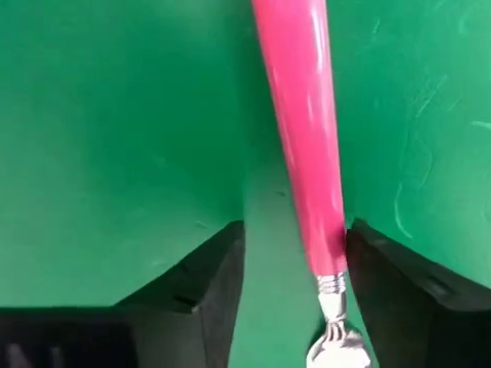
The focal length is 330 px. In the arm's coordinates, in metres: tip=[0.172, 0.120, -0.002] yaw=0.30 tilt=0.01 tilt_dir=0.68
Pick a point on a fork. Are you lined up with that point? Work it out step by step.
Fork: at (299, 153)
Spot straight below the gripper: (303, 238)
Gap right in the picture ≈ -0.003 m
Gap up in the picture ≈ 0.031 m
Picture right, in the arm's axes = (cos(yaw), sin(yaw)) = (cos(0.30), sin(0.30)) = (0.955, 0.296)
Picture up, in the arm's axes = (-sin(yaw), cos(yaw)) = (-0.296, 0.955)
Move = gap right × picture right + gap up × picture up = -0.003 × (0.955, 0.296) + 0.031 × (-0.296, 0.955) = (-0.012, 0.029) m
Target = tip + move = (0.172, 0.120) + (-0.012, 0.029) = (0.160, 0.149) m
Distance to move = √((-0.012)² + 0.029²) = 0.031 m
Lined up (within 0.02 m)? 0.031 ≥ 0.02, so no
